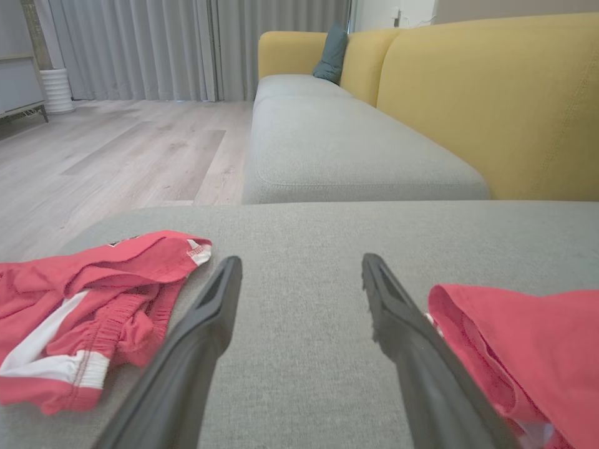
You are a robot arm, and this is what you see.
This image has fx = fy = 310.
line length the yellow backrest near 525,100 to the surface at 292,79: 185.2 centimetres
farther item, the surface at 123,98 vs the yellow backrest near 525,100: The surface at 123,98
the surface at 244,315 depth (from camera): 26.2 centimetres
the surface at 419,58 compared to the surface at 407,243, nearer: The surface at 407,243
